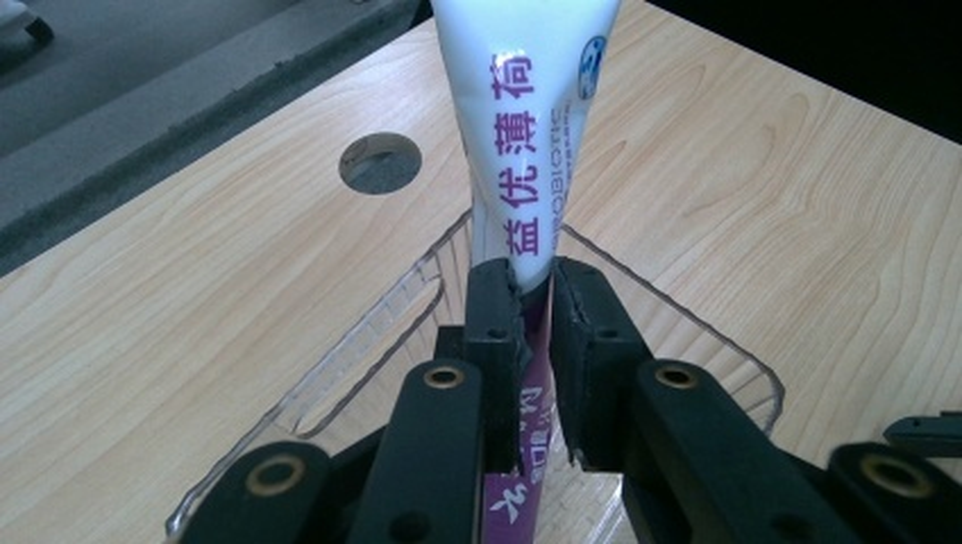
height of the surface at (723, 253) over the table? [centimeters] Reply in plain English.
The surface at (723, 253) is 0.0 cm above the table.
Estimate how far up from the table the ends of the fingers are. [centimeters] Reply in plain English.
The fingertips are 11.8 cm off the table.
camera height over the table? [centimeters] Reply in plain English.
The lens's height over the table is 22.0 cm.
